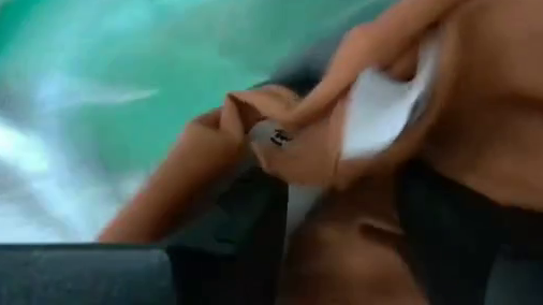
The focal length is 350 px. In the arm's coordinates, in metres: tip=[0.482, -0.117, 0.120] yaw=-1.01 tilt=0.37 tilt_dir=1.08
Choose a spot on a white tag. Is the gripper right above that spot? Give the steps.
White tag: pixel (375, 112)
Going straight down, the gripper lands at: (340, 175)
Gap right in the picture ≈ 0.011 m
Gap up in the picture ≈ 0.020 m
Picture right, in the arm's axes = (cos(yaw), sin(yaw)) = (cos(-1.01), sin(-1.01)) = (0.532, -0.847)
Picture up, in the arm's axes = (-sin(yaw), cos(yaw)) = (0.847, 0.532)
Move = gap right * picture right + gap up * picture up = 0.011 * (0.532, -0.847) + 0.020 * (0.847, 0.532) = (0.023, 0.001) m
Target = tip + move = (0.482, -0.117) + (0.023, 0.001) = (0.505, -0.116) m
Length of the move = sqrt(0.023^2 + 0.001^2) = 0.023 m
Lined up (within 0.02 m)? 0.023 >= 0.02, so no
